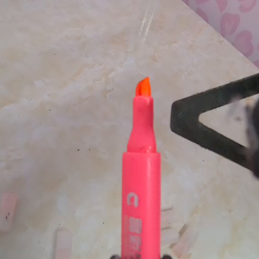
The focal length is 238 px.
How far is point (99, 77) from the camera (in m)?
0.397
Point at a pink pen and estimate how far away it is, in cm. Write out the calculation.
Pixel: (139, 201)
Edges: (121, 211), (160, 211)
Apparent size = 160 − 121 = 39 px
True size ≈ 1.4 cm
Distance from the camera = focal length × true size ÷ apparent size = 238 × 1.4 ÷ 39 = 8.5 cm
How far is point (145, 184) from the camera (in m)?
0.085
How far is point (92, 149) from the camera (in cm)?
32.0
